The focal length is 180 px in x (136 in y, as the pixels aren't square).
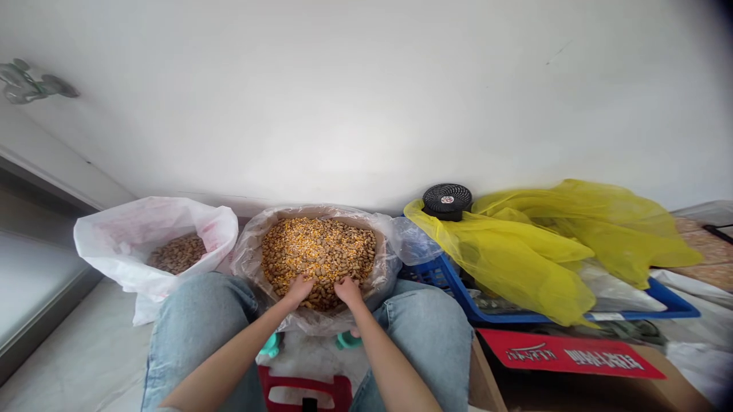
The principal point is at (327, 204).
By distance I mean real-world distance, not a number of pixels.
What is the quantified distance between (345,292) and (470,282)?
0.445 m

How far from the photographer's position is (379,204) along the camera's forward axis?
0.738 m

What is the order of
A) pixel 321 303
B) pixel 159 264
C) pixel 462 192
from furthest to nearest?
1. pixel 159 264
2. pixel 462 192
3. pixel 321 303

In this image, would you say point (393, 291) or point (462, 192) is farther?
point (462, 192)

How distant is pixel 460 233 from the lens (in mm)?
555

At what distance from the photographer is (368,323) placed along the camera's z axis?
35.0 cm

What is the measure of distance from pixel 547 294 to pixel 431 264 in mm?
242

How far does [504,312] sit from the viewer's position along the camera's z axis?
0.519 meters

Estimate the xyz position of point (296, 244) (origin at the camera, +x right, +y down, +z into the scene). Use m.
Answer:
(-0.111, 0.192, 0.648)

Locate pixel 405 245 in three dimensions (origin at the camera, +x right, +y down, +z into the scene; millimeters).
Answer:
(249, 175, 574)

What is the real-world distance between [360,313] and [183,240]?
0.810 m

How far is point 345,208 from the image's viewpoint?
2.380 ft

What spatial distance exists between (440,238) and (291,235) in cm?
48.2

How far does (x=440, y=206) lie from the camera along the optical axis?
0.638 m

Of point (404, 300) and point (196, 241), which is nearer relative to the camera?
point (404, 300)

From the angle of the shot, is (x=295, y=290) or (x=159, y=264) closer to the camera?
(x=295, y=290)

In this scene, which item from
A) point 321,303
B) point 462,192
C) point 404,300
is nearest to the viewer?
point 404,300

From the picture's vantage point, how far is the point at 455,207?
0.630m

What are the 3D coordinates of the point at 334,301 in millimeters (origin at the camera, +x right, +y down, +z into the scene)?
(21, 377, 526)

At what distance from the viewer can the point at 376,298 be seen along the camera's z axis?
0.505 metres

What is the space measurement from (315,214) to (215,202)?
0.409 metres

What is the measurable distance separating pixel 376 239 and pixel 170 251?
0.848m

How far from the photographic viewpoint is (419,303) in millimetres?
351
